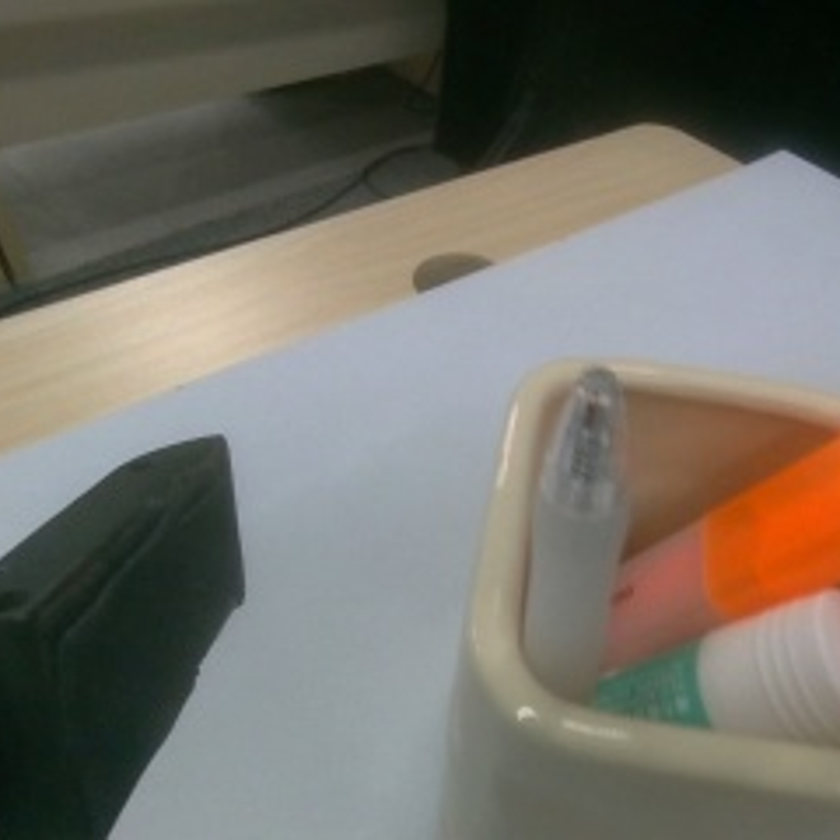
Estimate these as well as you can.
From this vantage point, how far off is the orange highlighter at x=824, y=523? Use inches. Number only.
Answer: 5.3
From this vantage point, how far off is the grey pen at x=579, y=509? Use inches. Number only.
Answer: 3.3
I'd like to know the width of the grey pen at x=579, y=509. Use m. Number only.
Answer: 0.010
